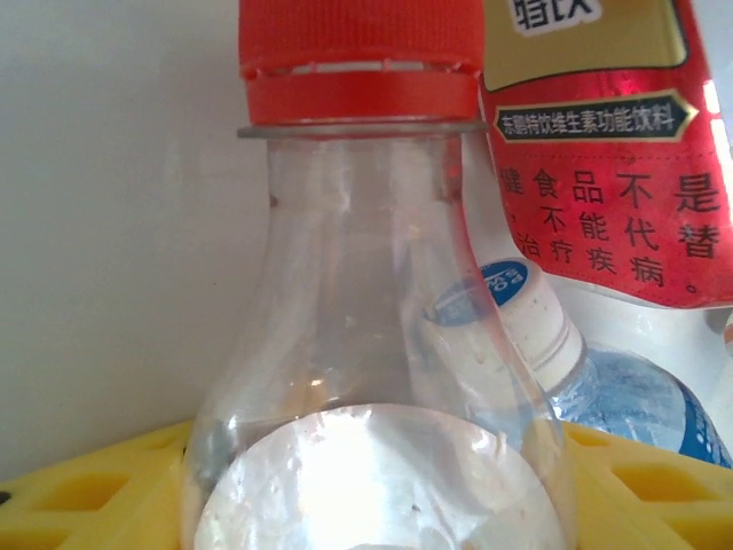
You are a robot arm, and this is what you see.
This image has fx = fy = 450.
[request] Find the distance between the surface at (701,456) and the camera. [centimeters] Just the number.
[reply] 9.2
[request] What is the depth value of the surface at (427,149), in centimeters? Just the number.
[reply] 6.3
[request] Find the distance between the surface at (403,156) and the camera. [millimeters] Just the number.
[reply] 62
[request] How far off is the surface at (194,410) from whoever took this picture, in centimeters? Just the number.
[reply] 8.9
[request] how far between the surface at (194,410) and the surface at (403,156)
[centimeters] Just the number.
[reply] 6.4
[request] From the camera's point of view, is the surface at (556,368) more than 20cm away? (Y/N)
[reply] N
